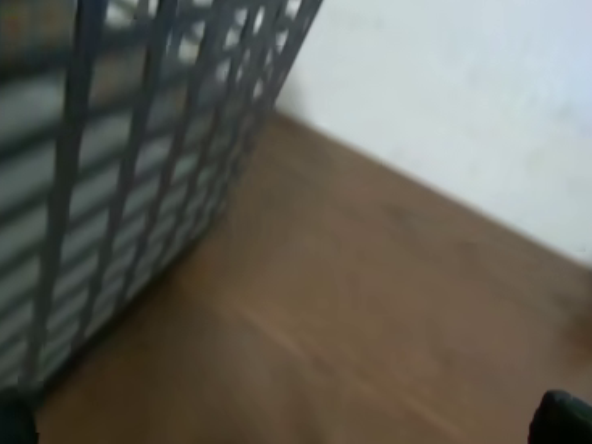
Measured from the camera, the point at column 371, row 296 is 44 centimetres away.
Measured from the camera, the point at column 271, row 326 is 38 centimetres away.
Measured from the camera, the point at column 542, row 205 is 61 centimetres away.
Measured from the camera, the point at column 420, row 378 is 39 centimetres away.
